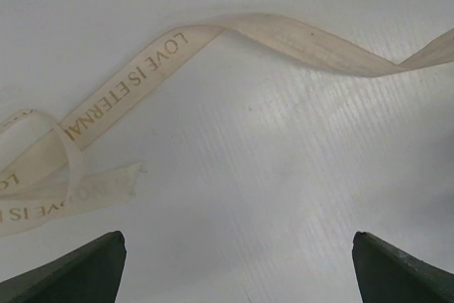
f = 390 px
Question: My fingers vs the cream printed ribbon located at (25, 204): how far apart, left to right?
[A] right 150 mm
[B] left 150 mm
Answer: [B] left 150 mm

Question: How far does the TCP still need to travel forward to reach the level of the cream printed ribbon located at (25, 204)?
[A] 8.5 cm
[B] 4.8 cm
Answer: [A] 8.5 cm

